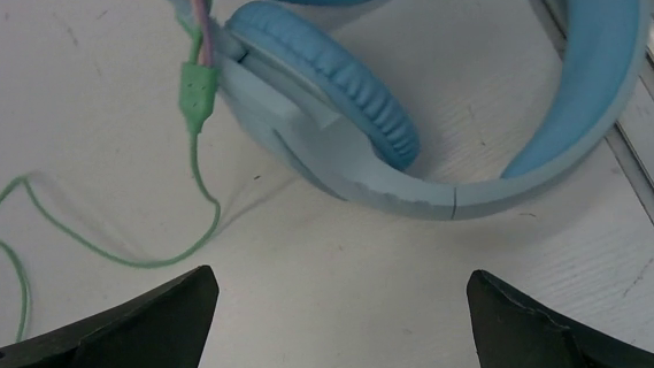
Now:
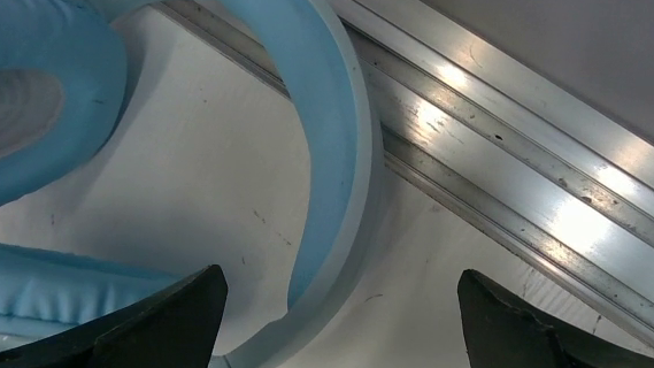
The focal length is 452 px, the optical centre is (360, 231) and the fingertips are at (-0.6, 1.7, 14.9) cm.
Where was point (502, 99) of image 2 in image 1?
out of view
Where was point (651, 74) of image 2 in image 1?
out of view
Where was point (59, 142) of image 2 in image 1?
out of view
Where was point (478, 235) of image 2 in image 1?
[637, 207]
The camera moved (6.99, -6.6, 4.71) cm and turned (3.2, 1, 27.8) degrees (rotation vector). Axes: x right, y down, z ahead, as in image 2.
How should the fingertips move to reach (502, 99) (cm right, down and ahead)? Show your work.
Same point in image 1: out of view, so can't triangulate
Depth by eye ≈ 18.0 cm
Right of the camera = (x - centre x) * depth / focal length = (502 - 360) * 18.0 / 452 = 5.7 cm
Down from the camera = (y - centre y) * depth / focal length = (99 - 231) * 18.0 / 452 = -5.3 cm
Offset = (right, down, depth) - fingertips = (5.7, -5.3, 18.0) - (-0.6, 1.7, 14.9) = (6.3, -7.0, 3.1) cm
Between the fingers? no
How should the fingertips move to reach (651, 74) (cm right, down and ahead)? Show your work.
Same point in image 1: out of view, so can't triangulate
Depth by eye ≈ 15.8 cm
Right of the camera ≈ 10.3 cm
Down from the camera ≈ -5.6 cm
Offset = (right, down, depth) - fingertips = (10.3, -5.6, 15.8) - (-0.6, 1.7, 14.9) = (10.9, -7.3, 0.9) cm
Between the fingers? no
